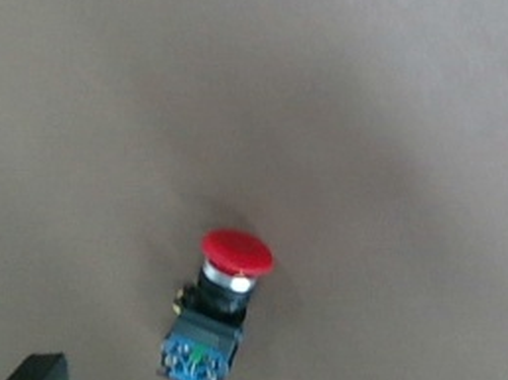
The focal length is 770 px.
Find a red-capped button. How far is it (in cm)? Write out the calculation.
Location: (237, 254)
Endpoints: (200, 248), (273, 256)
Apparent span = sqrt((273 - 200)^2 + (256 - 248)^2) = 73 px
Physical span: about 3.9 cm
Distance = focal length * physical span / apparent span = 770 * 3.9 / 73 = 41.1 cm
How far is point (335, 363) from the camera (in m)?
0.414
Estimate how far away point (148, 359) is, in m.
0.420
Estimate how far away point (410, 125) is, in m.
0.401
